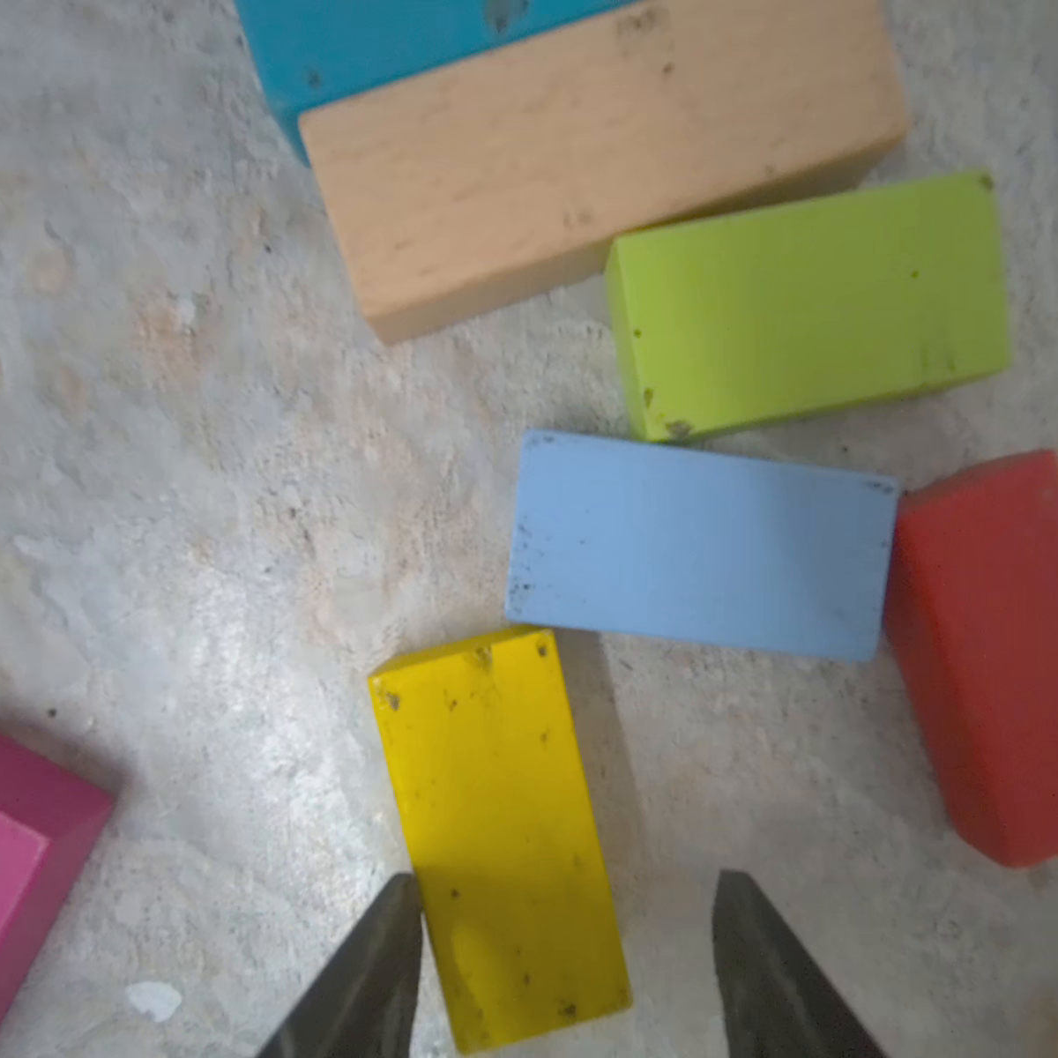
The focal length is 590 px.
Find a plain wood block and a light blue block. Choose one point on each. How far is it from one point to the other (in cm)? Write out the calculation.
Plain wood block: at (675, 108), depth ≈ 9.2 cm
Light blue block: at (670, 541), depth ≈ 9.4 cm
Gap in the image plane ≈ 6.3 cm
Depth gap = 9.4 - 9.2 = 0.2 cm
Straight-line distance = √(gap in the image plane² + depth gap²) = √(6.3² + 0.2²) = 6.3 cm
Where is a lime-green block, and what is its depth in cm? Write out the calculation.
Pixel: (829, 302)
Edge pixels: (617, 343), (1004, 271)
Size in the image = √((1004 - 617)² + (343 - 271)²) = 394 px
Actual size ≈ 6.4 cm
Depth = focal length · actual size / size in the image = 590 · 6.4 / 394 = 9.6 cm
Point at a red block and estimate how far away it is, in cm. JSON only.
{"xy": [999, 629], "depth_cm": 9.7}
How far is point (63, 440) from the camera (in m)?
0.10
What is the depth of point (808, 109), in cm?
9.2
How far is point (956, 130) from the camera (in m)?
0.11
